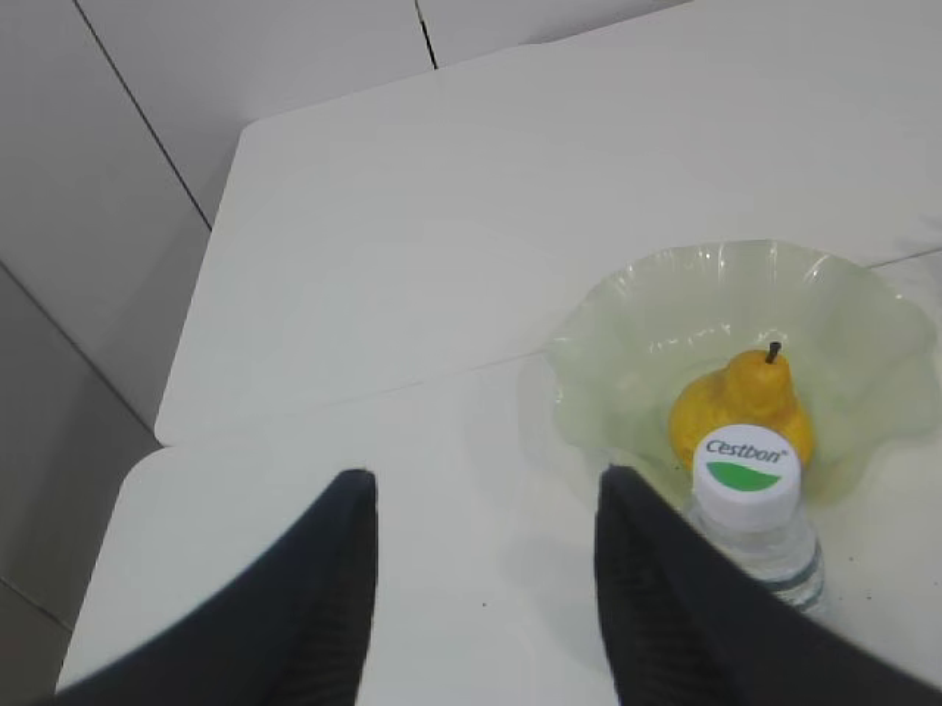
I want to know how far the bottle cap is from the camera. 22.7 centimeters
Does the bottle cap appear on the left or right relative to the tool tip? Right
